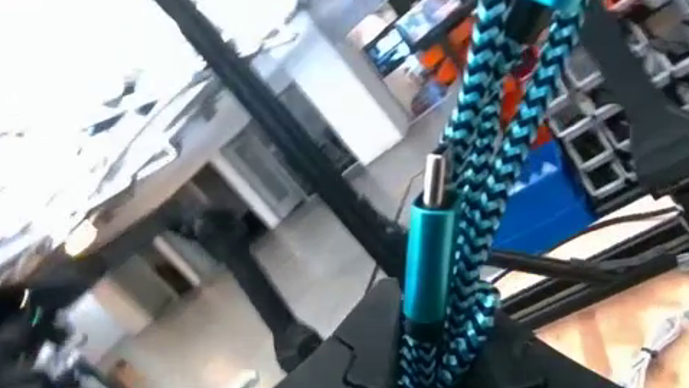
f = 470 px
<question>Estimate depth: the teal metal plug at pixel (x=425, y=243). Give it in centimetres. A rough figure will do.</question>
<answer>8 cm</answer>
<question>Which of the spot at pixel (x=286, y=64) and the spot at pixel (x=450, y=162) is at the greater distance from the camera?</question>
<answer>the spot at pixel (x=286, y=64)</answer>
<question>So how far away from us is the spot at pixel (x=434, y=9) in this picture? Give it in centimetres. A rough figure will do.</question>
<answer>256 cm</answer>
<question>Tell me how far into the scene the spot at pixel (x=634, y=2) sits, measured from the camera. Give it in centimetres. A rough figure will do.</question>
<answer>182 cm</answer>
